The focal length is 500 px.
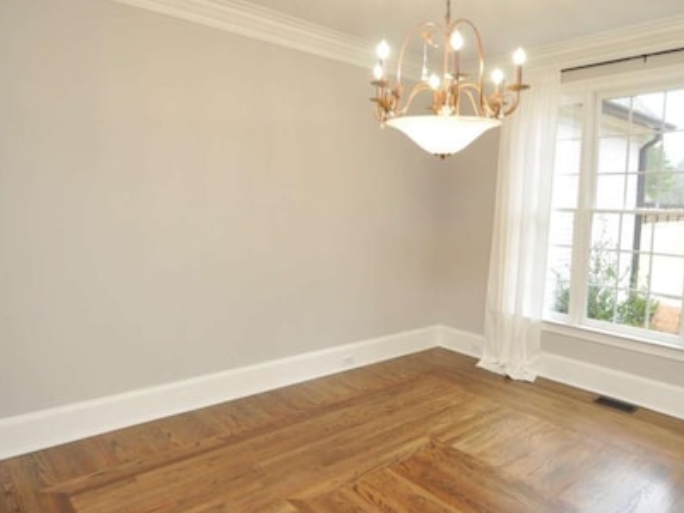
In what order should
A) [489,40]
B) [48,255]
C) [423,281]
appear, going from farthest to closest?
[423,281]
[489,40]
[48,255]

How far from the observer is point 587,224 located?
13.3 ft

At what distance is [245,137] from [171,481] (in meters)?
2.28

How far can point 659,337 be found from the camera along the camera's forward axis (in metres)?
3.65

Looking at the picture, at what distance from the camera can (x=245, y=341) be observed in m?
3.95

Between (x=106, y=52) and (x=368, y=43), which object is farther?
(x=368, y=43)

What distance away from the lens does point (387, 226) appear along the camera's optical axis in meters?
4.74

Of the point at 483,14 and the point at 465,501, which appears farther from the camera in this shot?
the point at 483,14

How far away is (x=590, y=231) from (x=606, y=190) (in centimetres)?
36

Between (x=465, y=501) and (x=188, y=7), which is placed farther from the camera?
(x=188, y=7)

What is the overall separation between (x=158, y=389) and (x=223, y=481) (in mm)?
1031

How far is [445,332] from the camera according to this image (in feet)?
17.1

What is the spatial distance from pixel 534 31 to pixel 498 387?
2861mm

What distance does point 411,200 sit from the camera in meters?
4.89

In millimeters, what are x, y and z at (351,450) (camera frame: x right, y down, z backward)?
(72, 1175, -3097)

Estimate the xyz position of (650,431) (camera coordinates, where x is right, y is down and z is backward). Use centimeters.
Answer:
(212, 120, -328)

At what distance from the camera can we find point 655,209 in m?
3.64

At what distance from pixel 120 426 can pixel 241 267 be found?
1285mm

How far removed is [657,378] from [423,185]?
2.65m

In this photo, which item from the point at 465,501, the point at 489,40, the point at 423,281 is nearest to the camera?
the point at 465,501

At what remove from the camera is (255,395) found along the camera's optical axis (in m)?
3.95

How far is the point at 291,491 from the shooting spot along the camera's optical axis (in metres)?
2.67

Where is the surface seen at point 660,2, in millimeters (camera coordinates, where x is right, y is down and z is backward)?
(2057, -1637, -2986)
